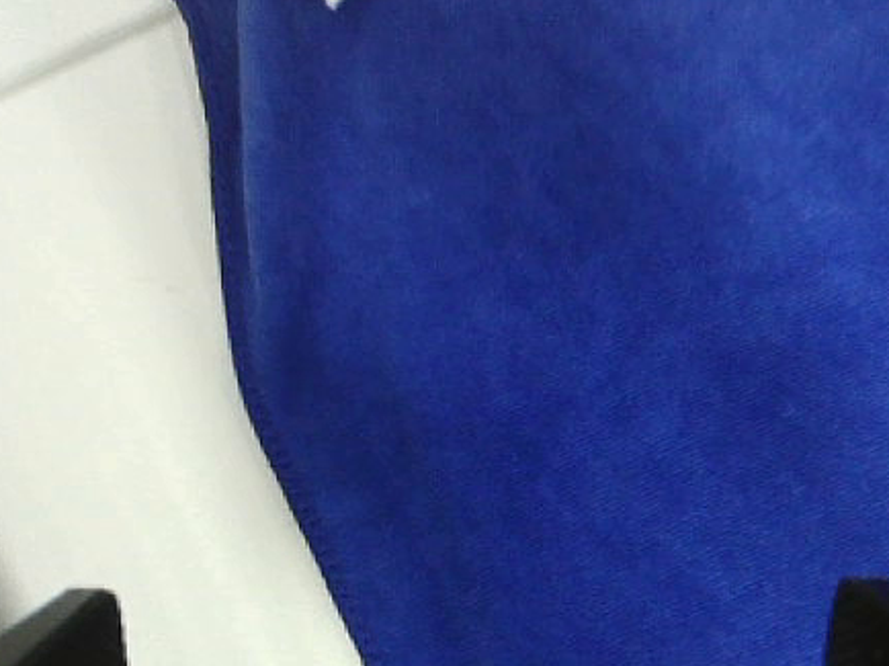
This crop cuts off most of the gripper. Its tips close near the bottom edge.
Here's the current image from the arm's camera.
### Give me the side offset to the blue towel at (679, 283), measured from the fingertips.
From here, 6 cm right.

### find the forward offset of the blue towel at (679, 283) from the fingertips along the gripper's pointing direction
That'd be 16 cm.

